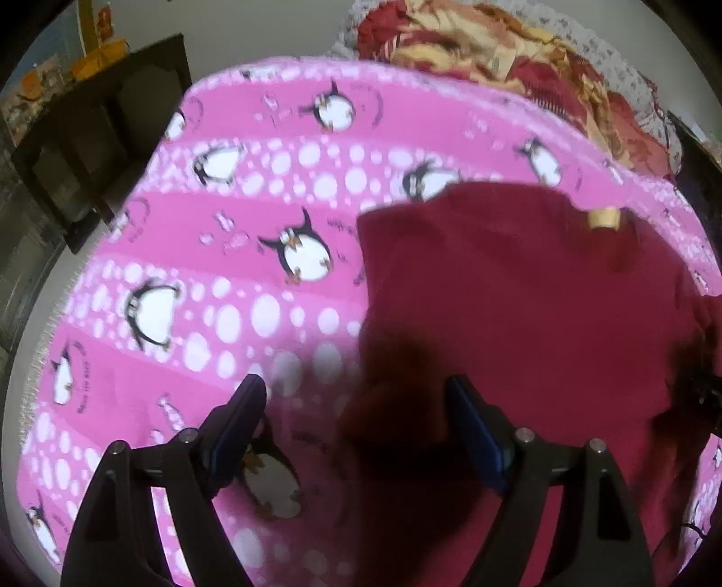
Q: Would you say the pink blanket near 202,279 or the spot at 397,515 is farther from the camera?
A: The pink blanket near 202,279
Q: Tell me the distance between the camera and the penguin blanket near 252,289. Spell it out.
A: Seventeen centimetres
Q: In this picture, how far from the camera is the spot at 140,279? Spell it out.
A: Sixteen centimetres
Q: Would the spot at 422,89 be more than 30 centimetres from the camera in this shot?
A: No
